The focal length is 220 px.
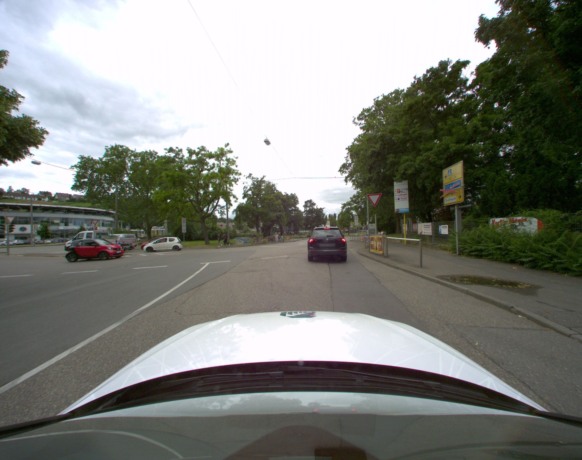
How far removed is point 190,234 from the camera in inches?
1896

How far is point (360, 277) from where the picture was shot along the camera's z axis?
6525 mm

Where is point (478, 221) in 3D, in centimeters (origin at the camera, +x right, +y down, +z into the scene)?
(805, -33, 956)

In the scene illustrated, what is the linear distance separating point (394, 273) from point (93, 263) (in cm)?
1642

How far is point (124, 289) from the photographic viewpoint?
20.0 ft

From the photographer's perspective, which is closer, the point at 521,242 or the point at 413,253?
the point at 521,242

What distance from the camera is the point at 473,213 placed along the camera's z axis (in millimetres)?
9496

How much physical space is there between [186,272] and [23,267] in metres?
12.7

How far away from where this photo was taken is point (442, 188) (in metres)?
10.8

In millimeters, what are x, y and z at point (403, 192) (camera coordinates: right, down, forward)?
(8659, -2849, 17322)

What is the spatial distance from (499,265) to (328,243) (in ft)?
18.8

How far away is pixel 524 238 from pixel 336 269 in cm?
567

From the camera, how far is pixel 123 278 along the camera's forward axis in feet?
26.0

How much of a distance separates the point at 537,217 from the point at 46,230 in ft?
310

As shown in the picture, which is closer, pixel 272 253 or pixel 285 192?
pixel 272 253

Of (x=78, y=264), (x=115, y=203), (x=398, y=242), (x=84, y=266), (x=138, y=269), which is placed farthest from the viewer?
(x=115, y=203)

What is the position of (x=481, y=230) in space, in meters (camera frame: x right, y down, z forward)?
(7.32, 0.05, 8.54)

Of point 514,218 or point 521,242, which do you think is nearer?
point 521,242

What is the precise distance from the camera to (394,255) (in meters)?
10.2

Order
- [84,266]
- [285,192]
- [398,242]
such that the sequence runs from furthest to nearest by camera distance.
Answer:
1. [285,192]
2. [398,242]
3. [84,266]

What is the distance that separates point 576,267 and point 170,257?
1820 centimetres

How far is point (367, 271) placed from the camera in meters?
7.47

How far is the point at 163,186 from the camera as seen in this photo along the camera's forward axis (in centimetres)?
3597
